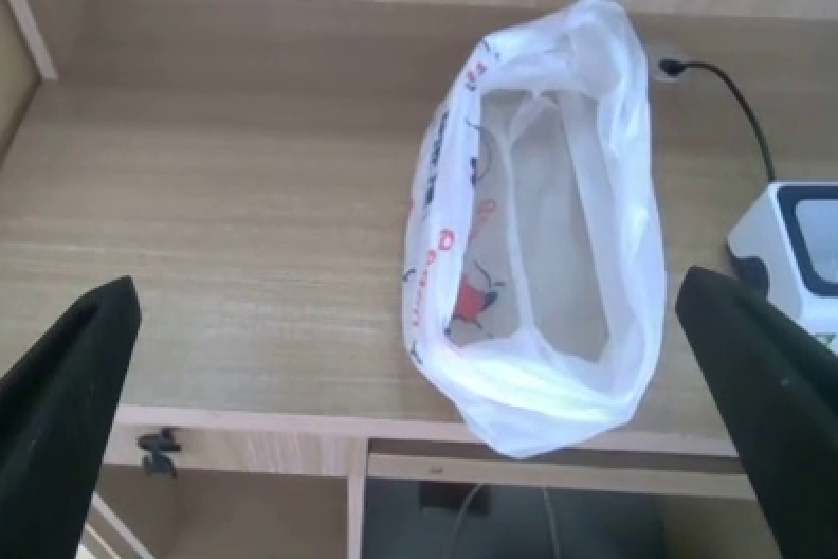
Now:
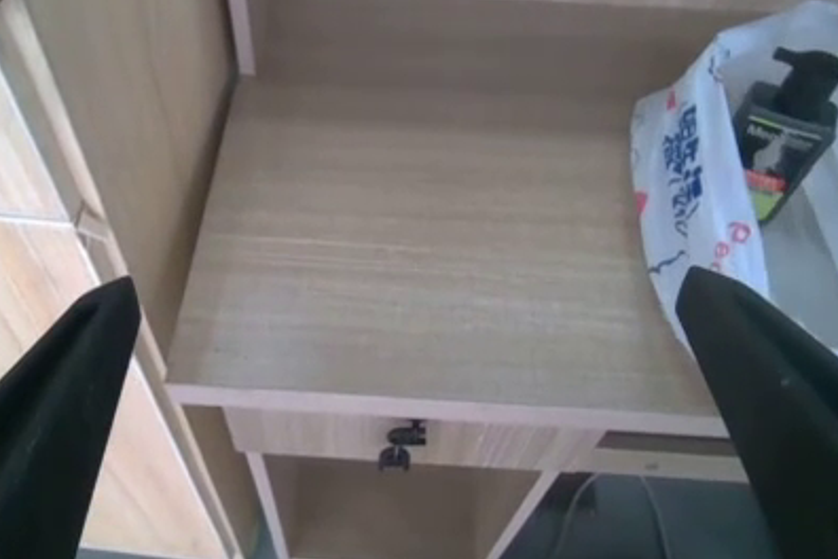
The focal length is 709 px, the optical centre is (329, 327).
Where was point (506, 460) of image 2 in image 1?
[290, 466]
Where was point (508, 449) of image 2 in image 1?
[284, 456]
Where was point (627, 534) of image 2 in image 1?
[518, 536]
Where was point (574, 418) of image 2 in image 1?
[307, 424]
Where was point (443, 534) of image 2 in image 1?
[319, 538]
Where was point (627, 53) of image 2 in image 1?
[441, 54]
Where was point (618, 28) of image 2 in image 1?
[438, 29]
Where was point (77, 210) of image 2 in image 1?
out of view
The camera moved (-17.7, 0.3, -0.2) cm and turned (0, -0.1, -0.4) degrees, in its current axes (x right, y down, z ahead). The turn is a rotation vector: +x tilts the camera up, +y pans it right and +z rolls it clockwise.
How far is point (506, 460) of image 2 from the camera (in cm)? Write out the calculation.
Match in image 1: (290, 466)
Lens distortion: small
Corrected for the turn = (290, 466) rotated by (0, 0.1, 0.4) degrees = (290, 466)
Shift in x = 290 − 506 = -216 px
Pixels from centre = 290 − 329 = -39 px
Depth = (focal length × move right − pixels from centre × move ahead) ÷ shift = (709 × (-17.7) − (-39) × (-0.2)) ÷ (-216) = (-12549.3 − 7.8) ÷ (-216) = -12557.1 ÷ (-216) = 58.1 cm
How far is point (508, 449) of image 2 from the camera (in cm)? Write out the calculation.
Match in image 1: (284, 456)
Lens distortion: small
Corrected for the turn = (284, 456) rotated by (0, 0.1, 0.4) degrees = (284, 456)
Shift in x = 284 − 508 = -224 px
Pixels from centre = 284 − 329 = -45 px
Depth = (focal length × move right − pixels from centre × move ahead) ÷ shift = (709 × (-17.7) − (-45) × (-0.2)) ÷ (-224) = (-12549.3 − 9) ÷ (-224) = -12558.3 ÷ (-224) = 56.1 cm
